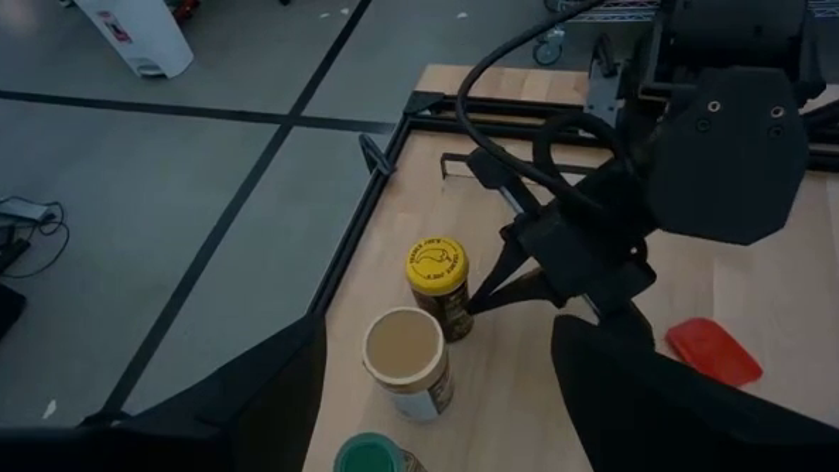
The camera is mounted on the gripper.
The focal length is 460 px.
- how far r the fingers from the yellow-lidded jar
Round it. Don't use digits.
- Twenty-five centimetres
